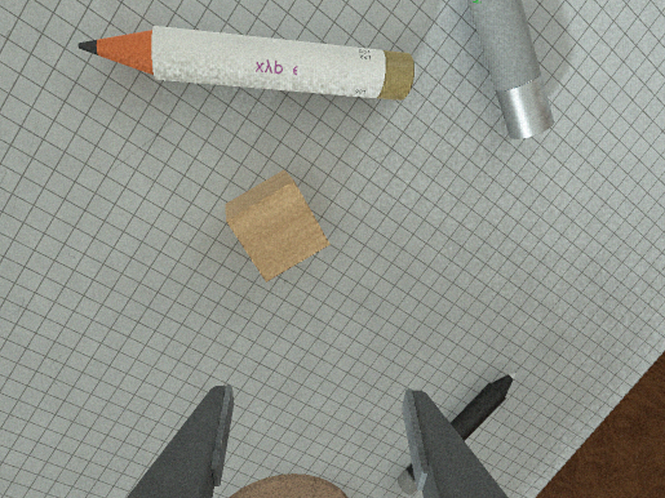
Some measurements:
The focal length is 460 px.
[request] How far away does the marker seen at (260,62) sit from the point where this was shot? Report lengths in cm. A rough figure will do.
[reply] 16 cm
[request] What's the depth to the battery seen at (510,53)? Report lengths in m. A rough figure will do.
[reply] 0.18 m
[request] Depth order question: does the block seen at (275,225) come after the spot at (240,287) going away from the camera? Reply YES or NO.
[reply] NO
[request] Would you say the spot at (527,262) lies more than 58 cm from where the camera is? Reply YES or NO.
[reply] NO
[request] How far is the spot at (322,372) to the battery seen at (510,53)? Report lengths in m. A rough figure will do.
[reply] 0.17 m
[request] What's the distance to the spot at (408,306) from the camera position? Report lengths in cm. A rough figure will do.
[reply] 23 cm
